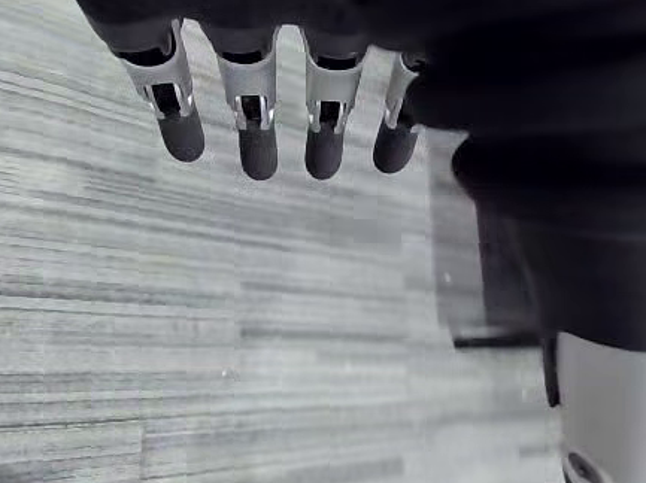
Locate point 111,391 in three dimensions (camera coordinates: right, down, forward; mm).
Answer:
(-253, 179, 554)

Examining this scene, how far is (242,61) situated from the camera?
0.141 metres

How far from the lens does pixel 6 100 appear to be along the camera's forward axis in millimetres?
550

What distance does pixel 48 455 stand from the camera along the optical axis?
51.3 centimetres

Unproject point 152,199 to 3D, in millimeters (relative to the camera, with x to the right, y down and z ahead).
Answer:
(-228, -57, 613)

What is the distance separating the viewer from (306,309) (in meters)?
0.703

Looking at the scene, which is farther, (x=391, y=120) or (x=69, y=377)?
(x=69, y=377)

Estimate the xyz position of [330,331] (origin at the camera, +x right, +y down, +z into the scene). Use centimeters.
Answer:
(1.2, 14.4, 72.0)

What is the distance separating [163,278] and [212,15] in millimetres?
560

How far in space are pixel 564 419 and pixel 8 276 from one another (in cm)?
58.2

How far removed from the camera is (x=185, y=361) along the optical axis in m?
0.601

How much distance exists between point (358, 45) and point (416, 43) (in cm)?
4.3

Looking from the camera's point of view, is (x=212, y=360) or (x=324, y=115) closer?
(x=324, y=115)

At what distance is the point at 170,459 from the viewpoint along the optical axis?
57.3cm

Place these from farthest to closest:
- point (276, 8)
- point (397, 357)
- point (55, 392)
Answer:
point (397, 357) → point (55, 392) → point (276, 8)

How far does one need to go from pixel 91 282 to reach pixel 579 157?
0.596 m

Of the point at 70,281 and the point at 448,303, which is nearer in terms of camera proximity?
the point at 70,281

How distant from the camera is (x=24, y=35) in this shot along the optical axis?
22.45 inches

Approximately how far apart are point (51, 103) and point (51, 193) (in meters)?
0.114

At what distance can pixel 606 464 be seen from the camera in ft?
0.372

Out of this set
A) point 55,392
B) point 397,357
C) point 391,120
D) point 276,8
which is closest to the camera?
point 276,8

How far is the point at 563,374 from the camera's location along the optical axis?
0.106 m
